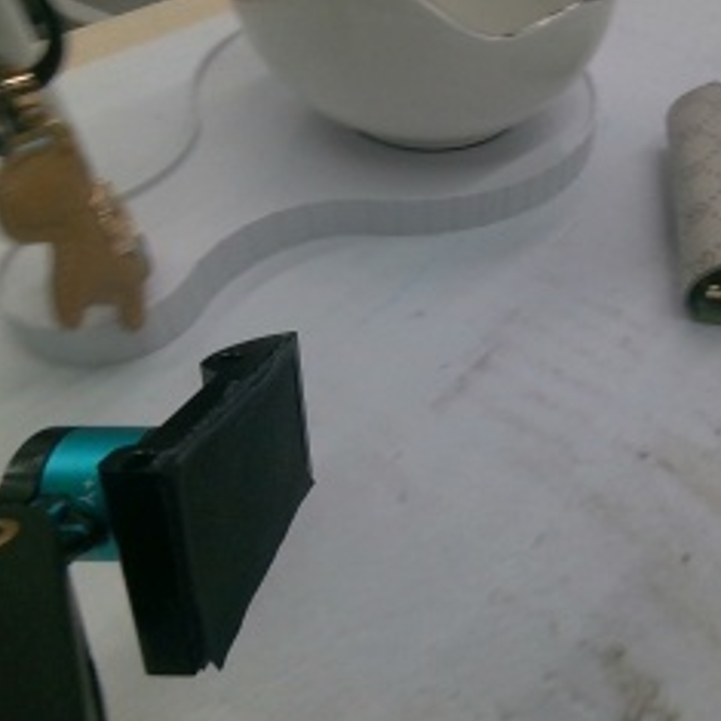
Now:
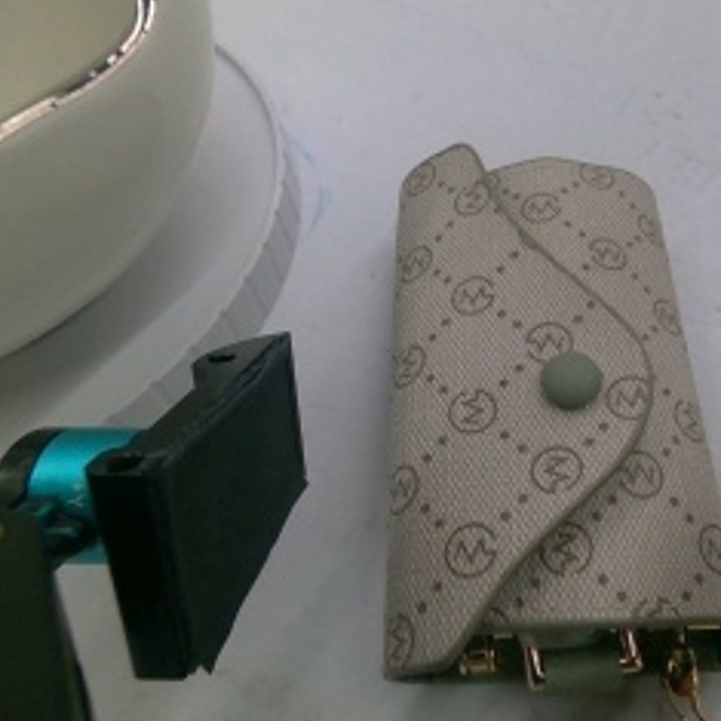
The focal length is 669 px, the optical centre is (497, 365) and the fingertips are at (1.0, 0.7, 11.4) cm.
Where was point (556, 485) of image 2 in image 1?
out of view
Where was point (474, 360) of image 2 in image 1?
out of view
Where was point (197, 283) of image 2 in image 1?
[540, 147]
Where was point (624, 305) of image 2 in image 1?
out of view
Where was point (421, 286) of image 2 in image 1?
[697, 139]
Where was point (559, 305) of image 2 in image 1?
out of view
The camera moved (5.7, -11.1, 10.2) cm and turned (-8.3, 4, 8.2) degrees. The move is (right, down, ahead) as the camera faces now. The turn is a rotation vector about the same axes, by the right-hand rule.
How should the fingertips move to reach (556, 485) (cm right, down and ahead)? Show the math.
Same point in image 1: out of view, so can't triangulate
Estimated depth ≈ 10.6 cm
Right of the camera = (x − centre x) × depth ÷ focal length = (556 − 497) × 10.6 ÷ 669 = 0.9 cm
Down from the camera = (y − centre y) × depth ÷ focal length = (485 − 365) × 10.6 ÷ 669 = 1.9 cm
Offset = (right, down, depth) − fingertips = (0.9, 1.9, 10.6) − (1.0, 0.7, 11.4) = (-0.1, 1.2, -0.8) cm
Between the fingers? yes
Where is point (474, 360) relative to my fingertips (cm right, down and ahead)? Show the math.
Same point in image 1: out of view, so can't triangulate
Estimated depth ≈ 11.9 cm
Right of the camera = (x − centre x) × depth ÷ focal length = (474 − 497) × 11.9 ÷ 669 = -0.4 cm
Down from the camera = (y − centre y) × depth ÷ focal length = (360 − 365) × 11.9 ÷ 669 = -0.1 cm
Offset = (right, down, depth) − fingertips = (-0.4, -0.1, 11.9) − (1.0, 0.7, 11.4) = (-1.4, -0.8, 0.5) cm
Between the fingers? maybe
